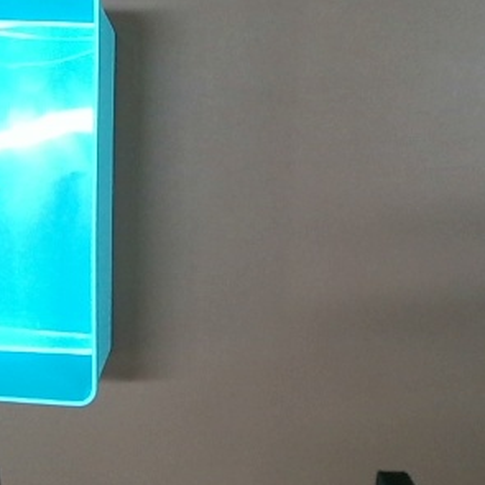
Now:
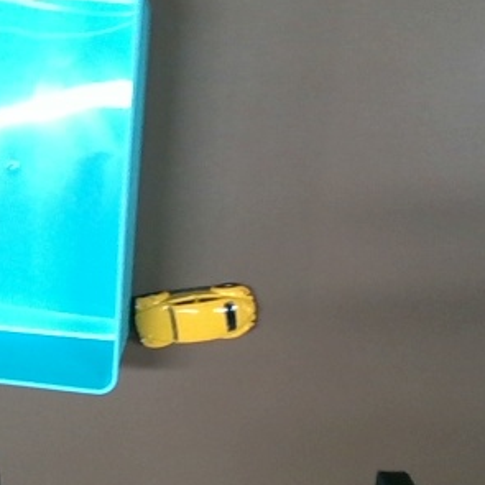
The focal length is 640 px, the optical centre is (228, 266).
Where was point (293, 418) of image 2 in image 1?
[275, 424]
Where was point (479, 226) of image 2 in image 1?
[446, 227]
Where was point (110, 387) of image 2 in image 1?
[90, 398]
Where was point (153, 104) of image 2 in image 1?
[123, 124]
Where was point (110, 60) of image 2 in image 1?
[79, 84]
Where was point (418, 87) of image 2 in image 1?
[378, 96]
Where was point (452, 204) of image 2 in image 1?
[419, 207]
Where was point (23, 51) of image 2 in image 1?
out of view
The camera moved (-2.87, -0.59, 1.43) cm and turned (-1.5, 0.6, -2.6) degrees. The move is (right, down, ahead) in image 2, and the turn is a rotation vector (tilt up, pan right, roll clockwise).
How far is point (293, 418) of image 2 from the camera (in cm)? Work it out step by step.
Same point in image 1: (275, 424)
Lens distortion: small
Without the rotation = (275, 424) rotated by (1.5, -0.6, 2.6) degrees = (261, 408)
Disparity in x = 261 - 293 = -32 px
Pixels from centre = 261 - 228 = 33 px
Depth = (focal length × move right - pixels from centre × move ahead) / disparity = (640 × (-2.87) - 33 × 1.43) / (-32) = (-1836.8 - 47.19) / (-32) = -1883.99 / (-32) = 58.9 cm
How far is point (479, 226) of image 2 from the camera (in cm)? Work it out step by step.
Same point in image 1: (446, 227)
Lens distortion: small
Without the rotation = (446, 227) rotated by (1.5, -0.6, 2.6) degrees = (441, 220)
Disparity in x = 441 - 479 = -38 px
Pixels from centre = 441 - 228 = 213 px
Depth = (focal length × move right - pixels from centre × move ahead) / disparity = (640 × (-2.87) - 213 × 1.43) / (-38) = (-1836.8 - 304.59) / (-38) = -2141.39 / (-38) = 56.4 cm
